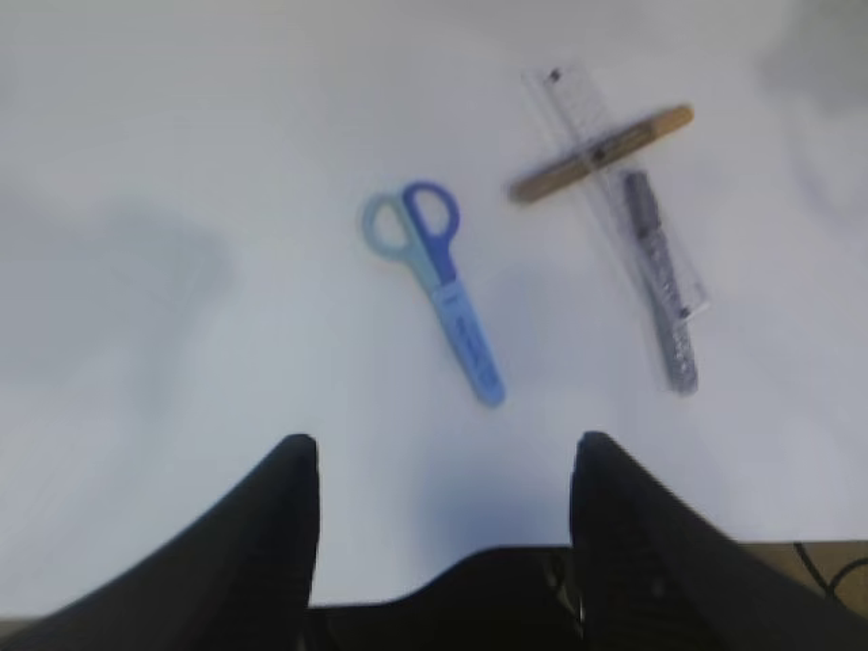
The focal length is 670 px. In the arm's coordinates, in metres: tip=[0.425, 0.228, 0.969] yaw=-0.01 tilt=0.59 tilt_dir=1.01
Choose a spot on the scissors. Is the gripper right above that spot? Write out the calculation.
Scissors: pixel (423, 251)
Spot straight below the gripper: (296, 421)
Gap right in the picture ~ 0.059 m
Gap up in the picture ~ 0.084 m
Picture right, in the arm's axes = (cos(yaw), sin(yaw)) = (cos(-0.01), sin(-0.01)) = (1.000, -0.010)
Picture up, in the arm's axes = (-sin(yaw), cos(yaw)) = (0.010, 1.000)
Move = gap right * picture right + gap up * picture up = 0.059 * (1.000, -0.010) + 0.084 * (0.010, 1.000) = (0.060, 0.083) m
Target = tip + move = (0.425, 0.228) + (0.060, 0.083) = (0.485, 0.311) m
Distance to move = sqrt(0.060**2 + 0.083**2) = 0.102 m
Lined up (within 0.02 m)? 0.102 >= 0.02, so no
